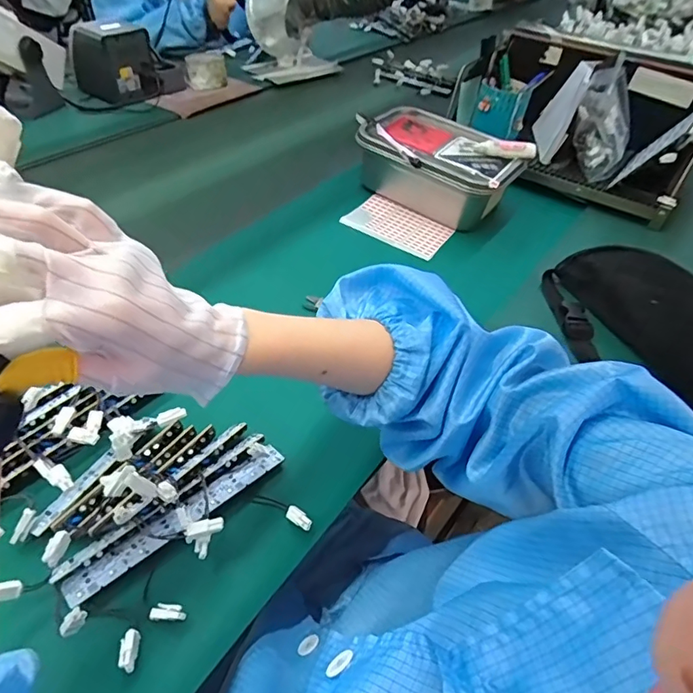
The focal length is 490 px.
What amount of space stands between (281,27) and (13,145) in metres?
1.055

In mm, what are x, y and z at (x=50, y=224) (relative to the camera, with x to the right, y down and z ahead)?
(-138, -56, 225)

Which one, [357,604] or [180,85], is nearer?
[357,604]

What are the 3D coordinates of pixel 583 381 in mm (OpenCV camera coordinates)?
(164, 24, 339)

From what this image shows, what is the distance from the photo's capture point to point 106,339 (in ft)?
0.749

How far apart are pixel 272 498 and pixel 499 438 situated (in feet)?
0.666

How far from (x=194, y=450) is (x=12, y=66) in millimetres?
833

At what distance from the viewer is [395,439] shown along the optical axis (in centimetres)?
40.2

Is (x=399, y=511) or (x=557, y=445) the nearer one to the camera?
(x=557, y=445)

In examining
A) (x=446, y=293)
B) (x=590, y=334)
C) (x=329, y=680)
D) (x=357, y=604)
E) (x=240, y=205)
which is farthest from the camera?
(x=240, y=205)

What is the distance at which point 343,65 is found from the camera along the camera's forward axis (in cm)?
121.4

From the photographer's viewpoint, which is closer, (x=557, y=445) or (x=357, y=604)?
(x=557, y=445)

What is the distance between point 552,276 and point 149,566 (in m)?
0.588

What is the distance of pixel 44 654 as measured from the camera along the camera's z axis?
314 mm

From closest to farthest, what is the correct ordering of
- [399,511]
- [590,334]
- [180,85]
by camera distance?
[590,334] → [399,511] → [180,85]

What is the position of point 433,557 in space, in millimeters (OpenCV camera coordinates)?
(82, 198, 453)

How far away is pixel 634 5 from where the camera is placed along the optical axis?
127.5 centimetres

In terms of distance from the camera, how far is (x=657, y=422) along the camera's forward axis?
30.4 cm

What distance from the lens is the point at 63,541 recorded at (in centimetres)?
31.6

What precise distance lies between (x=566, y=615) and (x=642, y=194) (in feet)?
2.521

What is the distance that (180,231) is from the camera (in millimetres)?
854

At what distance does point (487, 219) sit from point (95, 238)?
2.164 feet

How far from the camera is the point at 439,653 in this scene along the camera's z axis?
0.242m
